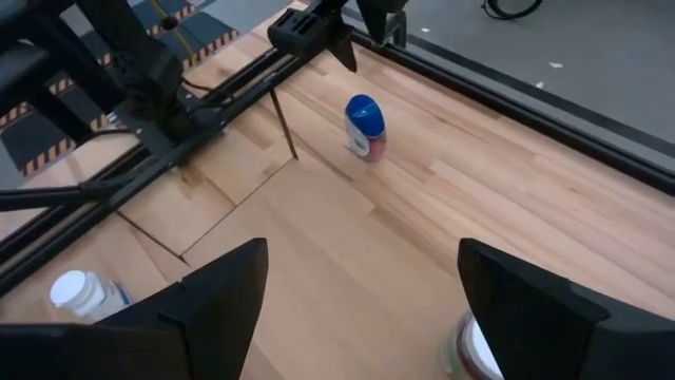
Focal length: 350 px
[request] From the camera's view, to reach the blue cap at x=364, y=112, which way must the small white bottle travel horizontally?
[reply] right
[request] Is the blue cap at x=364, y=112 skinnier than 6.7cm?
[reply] Yes
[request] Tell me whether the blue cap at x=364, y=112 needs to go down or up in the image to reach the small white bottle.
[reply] down
